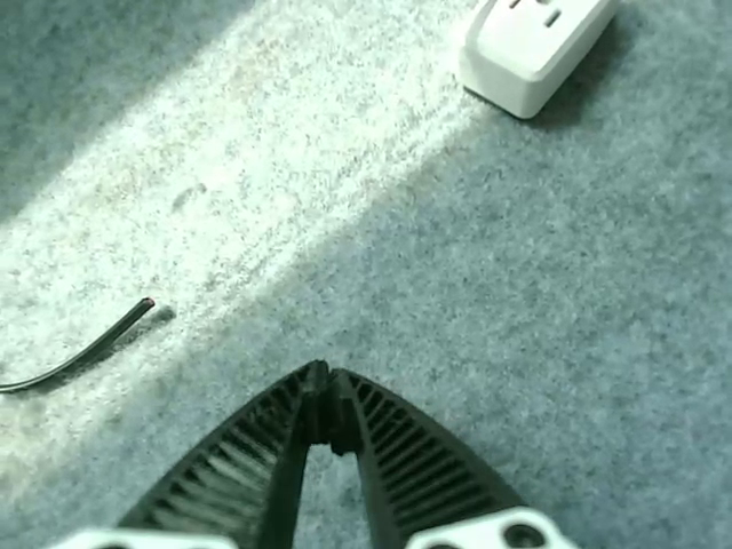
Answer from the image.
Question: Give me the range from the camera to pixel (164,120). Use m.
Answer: Estimated at 0.185 m.

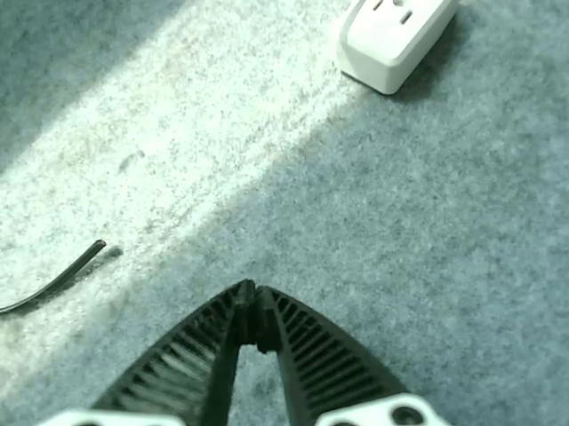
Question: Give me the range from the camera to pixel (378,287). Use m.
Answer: Estimated at 0.144 m.

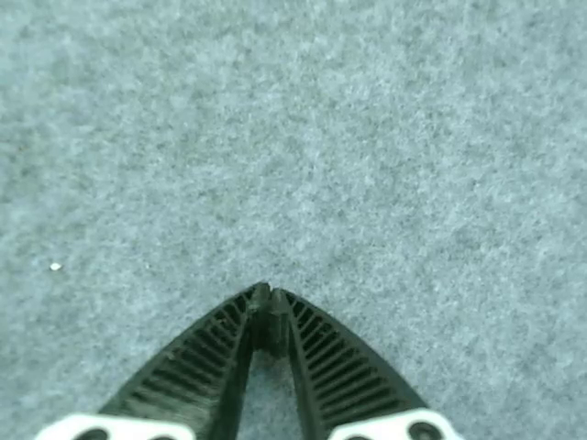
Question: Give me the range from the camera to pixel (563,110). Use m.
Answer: Estimated at 0.156 m.

